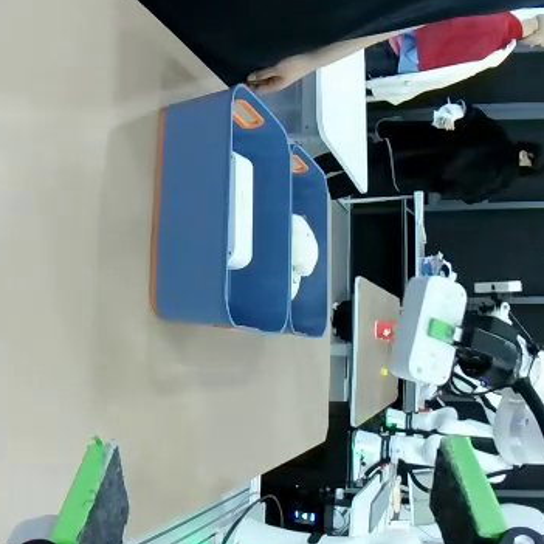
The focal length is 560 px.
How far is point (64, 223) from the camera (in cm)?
47.3
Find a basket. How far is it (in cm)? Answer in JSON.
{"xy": [194, 228], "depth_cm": 58.2}
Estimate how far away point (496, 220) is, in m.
4.389
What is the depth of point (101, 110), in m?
0.518
